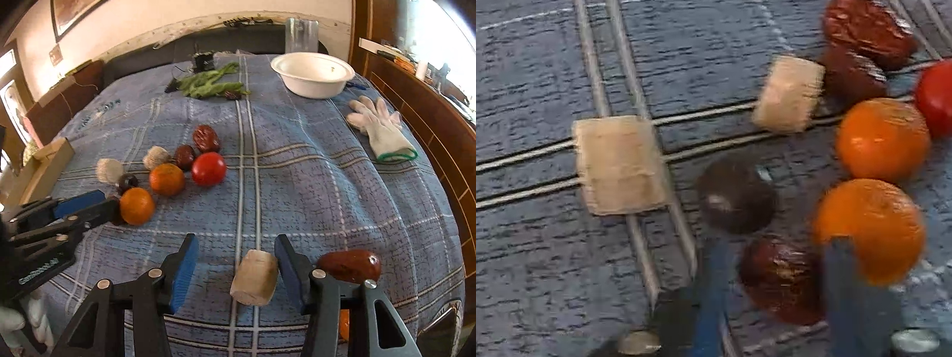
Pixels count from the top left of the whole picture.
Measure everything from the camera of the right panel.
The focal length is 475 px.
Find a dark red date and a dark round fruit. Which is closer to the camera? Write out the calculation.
Dark red date: pixel (782, 277), depth ~ 12.0 cm
Dark round fruit: pixel (736, 195), depth ~ 14.0 cm
Compare the depths: 12.0 < 14.0
Closer: dark red date
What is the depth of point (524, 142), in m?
0.158
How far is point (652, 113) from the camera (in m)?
0.175
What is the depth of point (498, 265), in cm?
12.7
